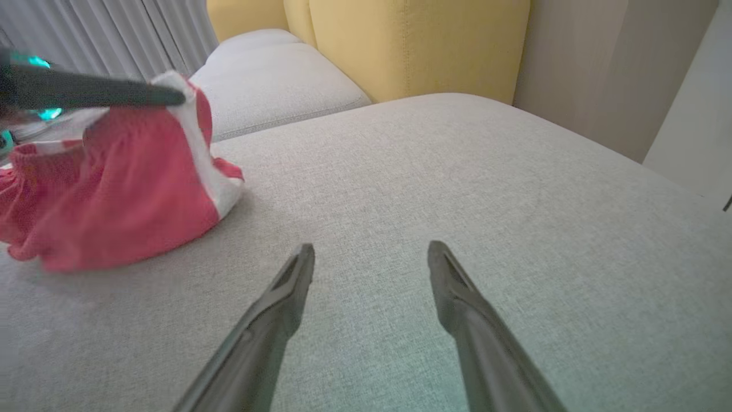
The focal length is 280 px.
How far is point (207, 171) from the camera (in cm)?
20.1
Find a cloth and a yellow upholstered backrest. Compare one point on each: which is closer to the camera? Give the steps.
Cloth: at (126, 189), depth ≈ 18.1 cm
Yellow upholstered backrest: at (412, 46), depth ≈ 55.0 cm
Depths: 18.1 < 55.0
Closer: cloth
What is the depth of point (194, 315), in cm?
17.9
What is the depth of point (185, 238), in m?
0.22
